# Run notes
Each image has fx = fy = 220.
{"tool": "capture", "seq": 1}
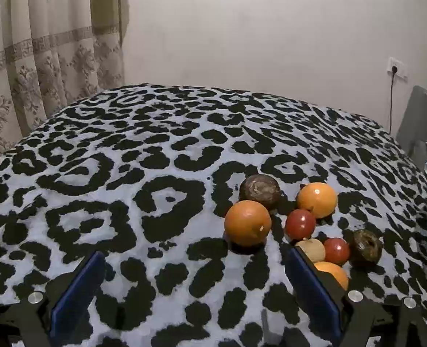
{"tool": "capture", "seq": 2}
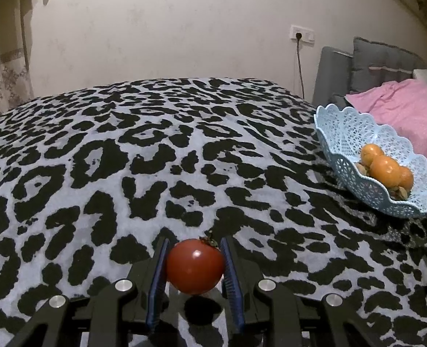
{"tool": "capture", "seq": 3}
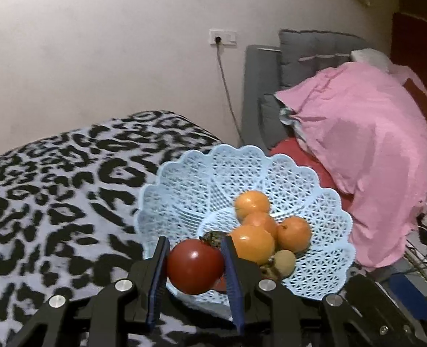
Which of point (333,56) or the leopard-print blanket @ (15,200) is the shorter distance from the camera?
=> The leopard-print blanket @ (15,200)
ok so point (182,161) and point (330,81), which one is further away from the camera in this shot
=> Point (330,81)
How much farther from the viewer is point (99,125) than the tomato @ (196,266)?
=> About 343 millimeters
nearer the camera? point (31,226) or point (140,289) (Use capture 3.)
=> Point (140,289)
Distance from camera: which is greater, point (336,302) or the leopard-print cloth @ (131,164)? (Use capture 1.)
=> The leopard-print cloth @ (131,164)
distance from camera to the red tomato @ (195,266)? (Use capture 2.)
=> About 97 millimeters
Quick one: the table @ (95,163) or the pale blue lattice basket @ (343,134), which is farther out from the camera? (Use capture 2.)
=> The pale blue lattice basket
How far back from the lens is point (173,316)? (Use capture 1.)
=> About 134 millimeters
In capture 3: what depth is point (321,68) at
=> About 1233 millimeters
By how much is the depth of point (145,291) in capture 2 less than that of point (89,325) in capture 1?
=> 46 millimeters
